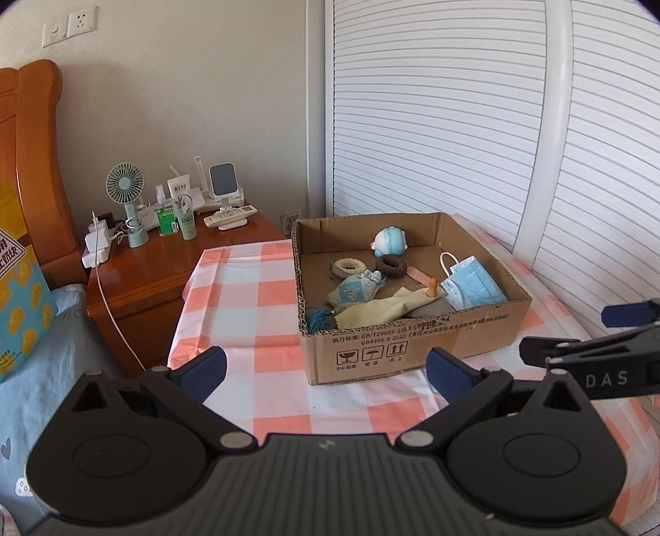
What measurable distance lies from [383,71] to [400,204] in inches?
14.96

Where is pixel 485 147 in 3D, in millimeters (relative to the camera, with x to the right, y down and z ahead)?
(330, -268, 534)

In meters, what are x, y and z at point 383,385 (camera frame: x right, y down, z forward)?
(0.059, 0.112, 0.302)

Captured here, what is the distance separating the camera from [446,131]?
0.603 meters

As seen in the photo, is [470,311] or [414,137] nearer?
[470,311]

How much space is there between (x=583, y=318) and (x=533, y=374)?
0.259 metres

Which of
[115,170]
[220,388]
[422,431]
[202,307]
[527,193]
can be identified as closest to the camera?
[422,431]

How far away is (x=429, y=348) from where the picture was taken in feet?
0.956

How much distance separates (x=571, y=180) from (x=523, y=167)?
0.389 feet

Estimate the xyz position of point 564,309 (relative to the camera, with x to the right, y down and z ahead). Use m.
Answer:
(0.373, 0.050, 0.371)

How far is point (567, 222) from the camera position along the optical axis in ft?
1.317

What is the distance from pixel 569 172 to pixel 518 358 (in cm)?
32.7

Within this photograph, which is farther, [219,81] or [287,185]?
[287,185]

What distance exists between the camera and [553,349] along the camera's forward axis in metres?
0.129

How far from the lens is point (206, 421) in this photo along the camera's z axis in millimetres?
65

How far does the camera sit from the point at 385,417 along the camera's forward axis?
0.270 metres

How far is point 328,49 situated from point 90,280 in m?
0.971

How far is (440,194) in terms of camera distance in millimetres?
688

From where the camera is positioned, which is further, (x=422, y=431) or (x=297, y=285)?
(x=297, y=285)

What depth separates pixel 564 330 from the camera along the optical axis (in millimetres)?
336

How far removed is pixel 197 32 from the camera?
2.038 feet

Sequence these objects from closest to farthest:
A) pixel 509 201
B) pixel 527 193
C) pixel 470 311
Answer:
pixel 470 311 → pixel 527 193 → pixel 509 201

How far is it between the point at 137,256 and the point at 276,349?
0.505 metres
